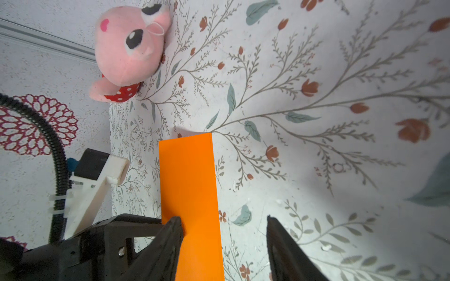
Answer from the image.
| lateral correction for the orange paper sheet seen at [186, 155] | left |
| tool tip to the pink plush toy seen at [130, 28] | 251 millimetres |
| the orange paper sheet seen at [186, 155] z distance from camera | 201 millimetres |
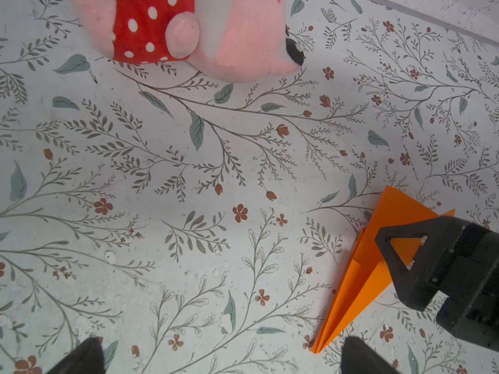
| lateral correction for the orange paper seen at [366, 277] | right |
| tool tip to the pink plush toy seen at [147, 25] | 229 millimetres |
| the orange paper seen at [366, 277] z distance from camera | 252 millimetres |
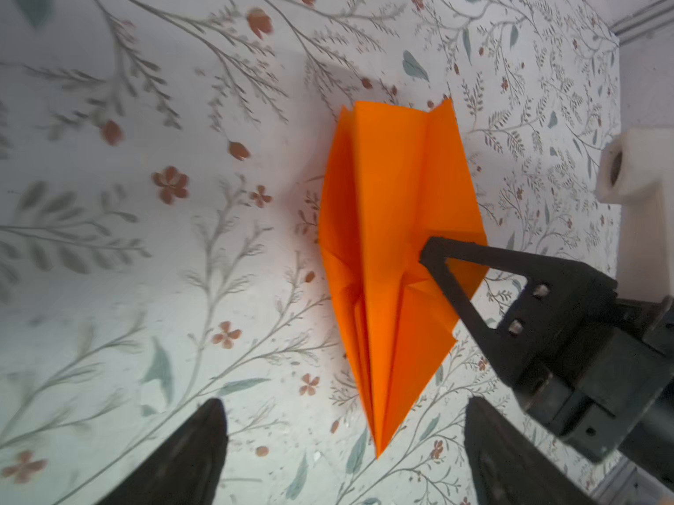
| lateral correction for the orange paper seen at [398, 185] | right |
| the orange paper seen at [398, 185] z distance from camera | 180 millimetres |
